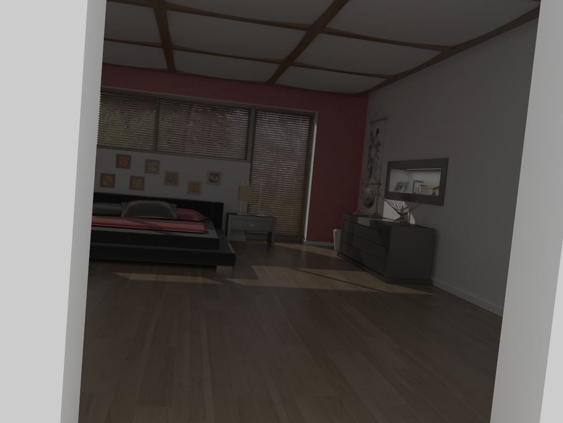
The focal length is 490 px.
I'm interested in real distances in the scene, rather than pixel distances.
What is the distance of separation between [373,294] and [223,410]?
2.71 m

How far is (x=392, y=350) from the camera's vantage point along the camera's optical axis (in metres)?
2.98

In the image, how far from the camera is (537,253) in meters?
1.35

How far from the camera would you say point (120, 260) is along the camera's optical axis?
16.5 ft

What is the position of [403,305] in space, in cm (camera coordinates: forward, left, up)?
(417, -105, -81)

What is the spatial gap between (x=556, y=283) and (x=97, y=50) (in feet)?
4.25

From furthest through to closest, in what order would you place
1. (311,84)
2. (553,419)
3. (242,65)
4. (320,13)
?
(311,84)
(242,65)
(320,13)
(553,419)

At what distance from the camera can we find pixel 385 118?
691 centimetres

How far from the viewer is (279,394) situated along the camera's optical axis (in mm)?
2218

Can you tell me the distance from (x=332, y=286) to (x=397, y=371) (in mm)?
2075

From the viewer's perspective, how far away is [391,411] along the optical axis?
2149 mm

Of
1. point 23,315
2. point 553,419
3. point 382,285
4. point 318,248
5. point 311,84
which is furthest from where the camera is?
point 318,248

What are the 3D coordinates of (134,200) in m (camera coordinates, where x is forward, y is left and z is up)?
(6.55, 1.97, 0.14)

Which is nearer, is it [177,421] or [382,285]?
[177,421]

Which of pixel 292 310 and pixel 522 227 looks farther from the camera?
pixel 292 310

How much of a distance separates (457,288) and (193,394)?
342cm

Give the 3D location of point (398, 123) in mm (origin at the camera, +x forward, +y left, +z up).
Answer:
(6543, -1568, 1184)

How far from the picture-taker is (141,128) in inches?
292

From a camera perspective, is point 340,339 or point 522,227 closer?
point 522,227

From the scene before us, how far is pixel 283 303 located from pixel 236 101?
4.32 meters

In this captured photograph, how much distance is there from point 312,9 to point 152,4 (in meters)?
1.38

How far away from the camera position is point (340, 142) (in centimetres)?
774

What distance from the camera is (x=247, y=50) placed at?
5.27 m
